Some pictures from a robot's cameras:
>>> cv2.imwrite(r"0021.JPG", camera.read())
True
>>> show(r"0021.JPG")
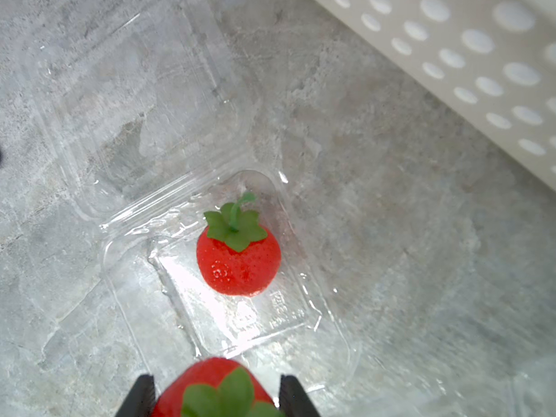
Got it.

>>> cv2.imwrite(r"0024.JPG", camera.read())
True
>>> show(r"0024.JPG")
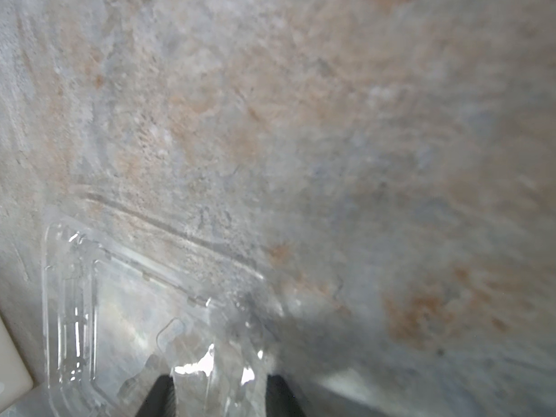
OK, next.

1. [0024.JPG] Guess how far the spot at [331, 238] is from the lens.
8.0 centimetres
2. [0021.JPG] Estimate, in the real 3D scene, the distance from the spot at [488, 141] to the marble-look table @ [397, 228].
5.2 centimetres
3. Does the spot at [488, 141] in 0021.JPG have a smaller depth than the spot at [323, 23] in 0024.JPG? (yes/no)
No
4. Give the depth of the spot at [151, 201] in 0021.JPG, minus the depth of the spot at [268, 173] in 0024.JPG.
8.5 centimetres
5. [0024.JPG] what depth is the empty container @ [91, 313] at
14.2 centimetres
